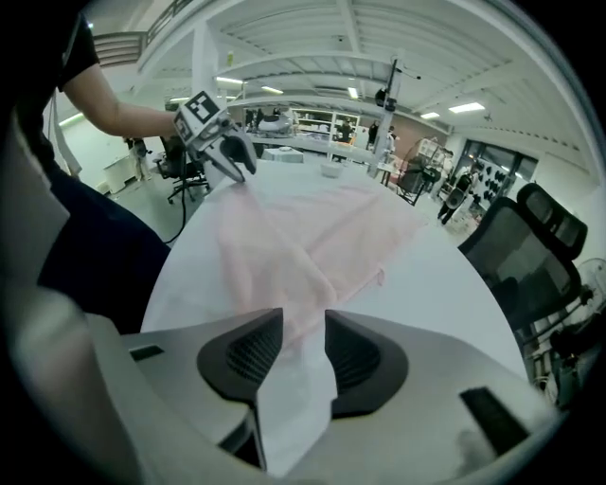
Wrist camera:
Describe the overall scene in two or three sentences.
A wide-angle view looks past a gripper's two black fingers at a pale pink cloth spread on a white table. At the left, a person in dark clothing stands by a second gripper with a black-and-white square marker on it. Behind them is a large bright room with office chairs, ceiling lights and cluttered work areas.
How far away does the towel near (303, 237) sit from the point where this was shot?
Close to 0.258m.
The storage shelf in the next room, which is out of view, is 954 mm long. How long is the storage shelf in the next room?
954 mm
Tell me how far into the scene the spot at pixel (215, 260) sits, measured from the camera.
The spot at pixel (215, 260) sits about 0.205m away.
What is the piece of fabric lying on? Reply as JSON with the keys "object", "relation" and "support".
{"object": "fabric", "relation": "on", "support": "white table"}
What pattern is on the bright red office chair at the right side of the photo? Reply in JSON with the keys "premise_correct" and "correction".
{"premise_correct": false, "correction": "The office chair at the right is black, not bright red."}
